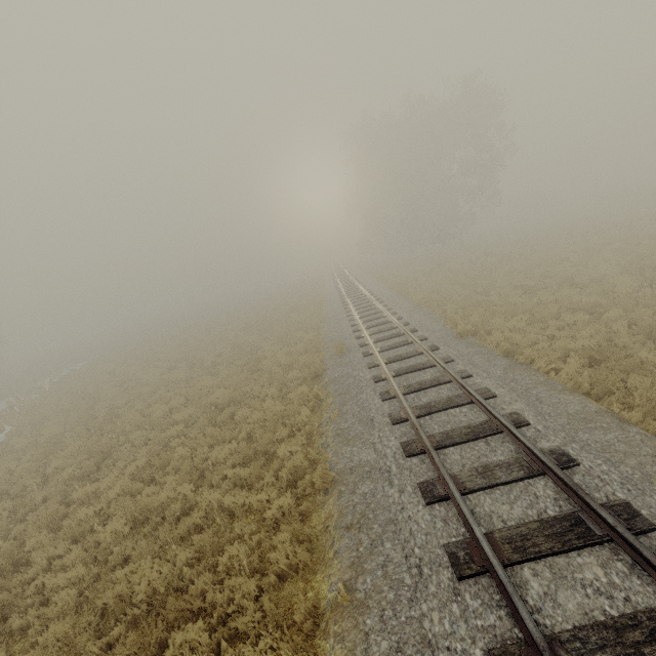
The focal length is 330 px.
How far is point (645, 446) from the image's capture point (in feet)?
17.8

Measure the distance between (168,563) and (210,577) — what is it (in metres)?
1.13

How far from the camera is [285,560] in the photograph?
5.45m

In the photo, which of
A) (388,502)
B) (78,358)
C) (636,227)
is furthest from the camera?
(78,358)

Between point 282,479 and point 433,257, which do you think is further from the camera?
point 433,257

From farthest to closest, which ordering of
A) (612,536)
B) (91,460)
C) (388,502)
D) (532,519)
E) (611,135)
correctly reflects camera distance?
1. (611,135)
2. (91,460)
3. (388,502)
4. (532,519)
5. (612,536)

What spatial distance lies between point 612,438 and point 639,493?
4.62 feet

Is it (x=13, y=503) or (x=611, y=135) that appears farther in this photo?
(x=611, y=135)

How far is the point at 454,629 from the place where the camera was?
364cm

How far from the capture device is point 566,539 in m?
4.14

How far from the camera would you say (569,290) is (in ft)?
44.6

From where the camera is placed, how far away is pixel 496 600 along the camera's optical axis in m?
3.78

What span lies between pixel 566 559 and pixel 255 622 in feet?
13.9

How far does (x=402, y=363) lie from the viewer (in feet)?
35.7

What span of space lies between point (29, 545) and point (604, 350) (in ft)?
48.6

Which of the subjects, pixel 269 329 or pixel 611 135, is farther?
pixel 611 135

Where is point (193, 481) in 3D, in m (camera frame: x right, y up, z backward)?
(-3.36, -3.82, -8.18)
